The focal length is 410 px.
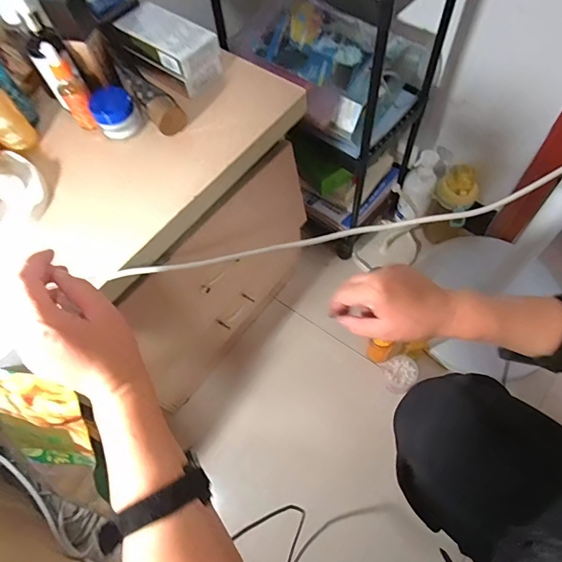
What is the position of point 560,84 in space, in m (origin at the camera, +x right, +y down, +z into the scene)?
(0.420, -0.293, 0.608)

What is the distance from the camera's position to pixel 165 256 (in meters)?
0.533

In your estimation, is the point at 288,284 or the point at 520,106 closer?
the point at 520,106

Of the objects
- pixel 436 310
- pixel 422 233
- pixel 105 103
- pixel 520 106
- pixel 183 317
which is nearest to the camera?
pixel 436 310

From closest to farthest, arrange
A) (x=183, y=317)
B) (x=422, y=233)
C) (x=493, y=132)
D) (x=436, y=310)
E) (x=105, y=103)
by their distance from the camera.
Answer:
(x=436, y=310), (x=105, y=103), (x=183, y=317), (x=493, y=132), (x=422, y=233)

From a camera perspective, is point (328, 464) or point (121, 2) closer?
point (121, 2)

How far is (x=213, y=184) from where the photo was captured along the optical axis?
492 mm

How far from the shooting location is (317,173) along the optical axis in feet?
2.722

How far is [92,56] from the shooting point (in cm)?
50.8

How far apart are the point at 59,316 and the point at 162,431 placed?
119 millimetres

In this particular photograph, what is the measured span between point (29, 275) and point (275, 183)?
0.393 meters

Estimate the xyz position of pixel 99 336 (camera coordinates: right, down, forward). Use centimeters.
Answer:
(-14.3, 4.5, 33.0)

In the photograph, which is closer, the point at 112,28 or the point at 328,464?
the point at 112,28

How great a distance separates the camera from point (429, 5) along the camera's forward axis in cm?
67.2

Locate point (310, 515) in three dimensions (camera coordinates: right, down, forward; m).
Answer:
(0.052, 0.419, 0.690)

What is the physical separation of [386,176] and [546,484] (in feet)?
2.318

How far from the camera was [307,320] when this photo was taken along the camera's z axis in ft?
2.900

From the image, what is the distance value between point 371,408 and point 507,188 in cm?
50.5

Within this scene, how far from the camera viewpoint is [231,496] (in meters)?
0.716

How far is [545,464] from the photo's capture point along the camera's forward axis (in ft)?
1.056

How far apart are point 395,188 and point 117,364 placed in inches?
24.30

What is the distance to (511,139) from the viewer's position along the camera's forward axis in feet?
2.375

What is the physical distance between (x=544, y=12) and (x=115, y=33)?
21.72 inches
